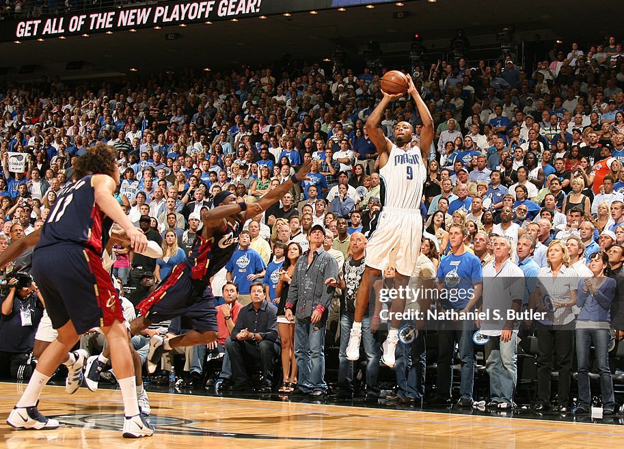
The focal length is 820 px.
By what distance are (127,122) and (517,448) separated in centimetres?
1618

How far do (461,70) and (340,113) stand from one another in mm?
2743

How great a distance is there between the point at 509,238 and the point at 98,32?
1436 cm

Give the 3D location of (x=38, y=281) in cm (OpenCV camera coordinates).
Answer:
(-196, 41, 583)

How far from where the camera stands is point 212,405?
842 centimetres

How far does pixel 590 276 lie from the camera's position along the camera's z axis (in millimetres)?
8694

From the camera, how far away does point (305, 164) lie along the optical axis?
6.72m

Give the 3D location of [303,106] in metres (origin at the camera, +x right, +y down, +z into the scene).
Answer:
(-0.20, -2.64, 18.28)

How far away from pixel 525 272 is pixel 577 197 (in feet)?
8.61

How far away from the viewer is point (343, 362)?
9.71m

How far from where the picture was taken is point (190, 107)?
814 inches

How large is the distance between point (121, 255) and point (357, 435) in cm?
701

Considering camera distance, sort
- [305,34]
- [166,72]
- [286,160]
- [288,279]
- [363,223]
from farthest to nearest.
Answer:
[166,72]
[305,34]
[286,160]
[363,223]
[288,279]

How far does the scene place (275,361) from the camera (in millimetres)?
10459

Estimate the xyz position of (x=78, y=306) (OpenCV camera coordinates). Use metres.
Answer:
(-1.65, 0.58, 5.77)

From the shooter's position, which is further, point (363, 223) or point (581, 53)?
point (581, 53)

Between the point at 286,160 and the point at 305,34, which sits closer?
the point at 286,160

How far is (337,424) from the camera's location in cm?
711

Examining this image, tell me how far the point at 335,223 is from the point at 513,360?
3688 mm

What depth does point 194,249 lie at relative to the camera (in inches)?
290

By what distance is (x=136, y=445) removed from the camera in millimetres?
5576

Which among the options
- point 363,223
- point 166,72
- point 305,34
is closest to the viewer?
point 363,223
